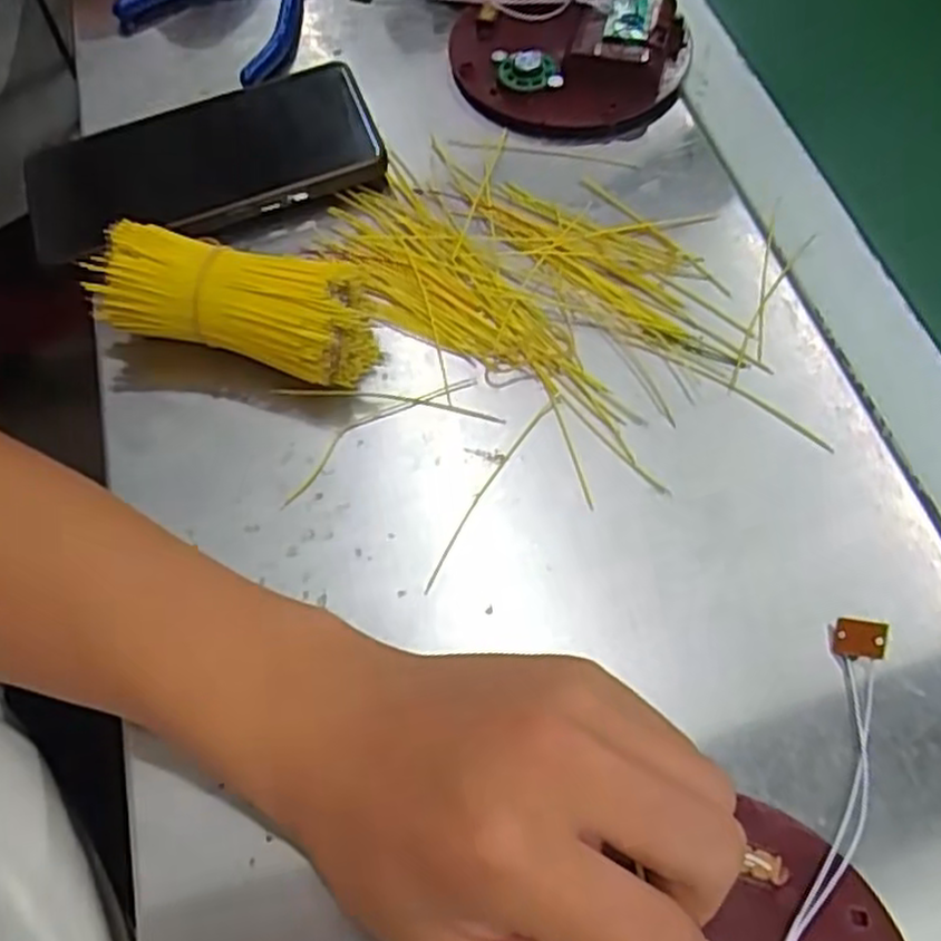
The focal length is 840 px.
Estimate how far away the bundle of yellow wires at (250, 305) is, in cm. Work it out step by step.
Endpoints: (83, 284), (377, 341)
Physical size ≈ 12.2 cm
Size in the image = sqrt((377 - 83)^2 + (341 - 284)^2) = 299 px
Depth = focal length * physical size / size in the image = 840 * 12.2 / 299 = 34.3 cm
